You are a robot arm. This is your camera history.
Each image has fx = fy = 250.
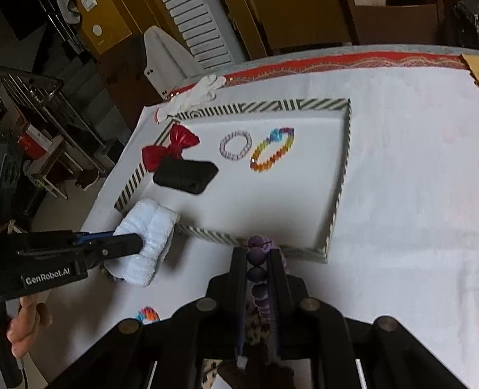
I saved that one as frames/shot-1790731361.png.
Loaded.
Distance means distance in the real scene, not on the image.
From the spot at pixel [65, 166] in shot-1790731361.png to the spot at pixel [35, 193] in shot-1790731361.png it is 67cm.
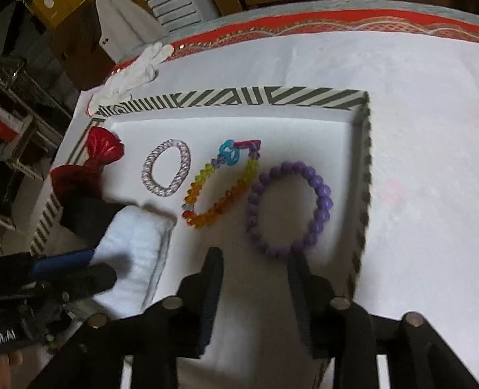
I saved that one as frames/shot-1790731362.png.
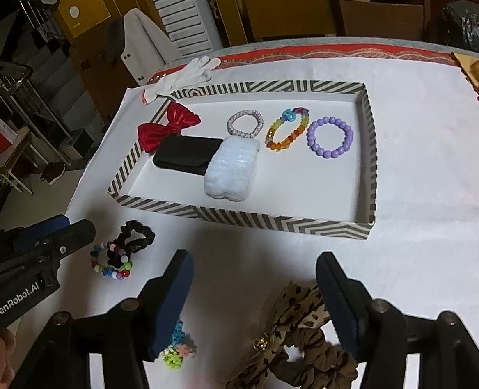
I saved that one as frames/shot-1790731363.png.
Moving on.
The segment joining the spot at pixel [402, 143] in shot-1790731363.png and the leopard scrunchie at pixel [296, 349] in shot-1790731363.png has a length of 28cm.
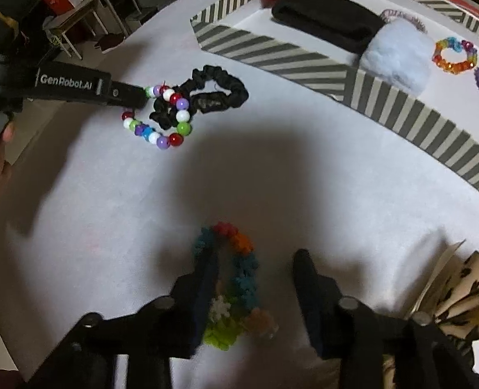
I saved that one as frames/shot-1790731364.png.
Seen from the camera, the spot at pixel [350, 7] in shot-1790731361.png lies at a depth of 61cm.
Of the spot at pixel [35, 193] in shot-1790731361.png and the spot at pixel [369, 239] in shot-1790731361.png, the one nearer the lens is the spot at pixel [369, 239] in shot-1790731361.png.
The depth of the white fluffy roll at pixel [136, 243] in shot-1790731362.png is 17cm.
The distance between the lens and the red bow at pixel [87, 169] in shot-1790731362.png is 26cm.
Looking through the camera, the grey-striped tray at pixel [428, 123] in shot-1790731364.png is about 11cm away.
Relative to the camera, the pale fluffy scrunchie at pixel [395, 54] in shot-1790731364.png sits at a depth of 12cm.
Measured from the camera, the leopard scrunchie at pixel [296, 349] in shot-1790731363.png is 19cm away.
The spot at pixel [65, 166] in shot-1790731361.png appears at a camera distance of 259cm.
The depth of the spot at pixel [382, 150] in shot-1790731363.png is 28cm.
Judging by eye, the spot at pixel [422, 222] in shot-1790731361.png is 21cm from the camera.
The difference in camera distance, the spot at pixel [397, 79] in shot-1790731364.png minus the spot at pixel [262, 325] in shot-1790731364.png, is 3cm.
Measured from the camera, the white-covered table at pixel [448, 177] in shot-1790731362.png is 14cm away.
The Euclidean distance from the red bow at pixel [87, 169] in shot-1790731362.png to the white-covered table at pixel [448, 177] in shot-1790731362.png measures 36cm.
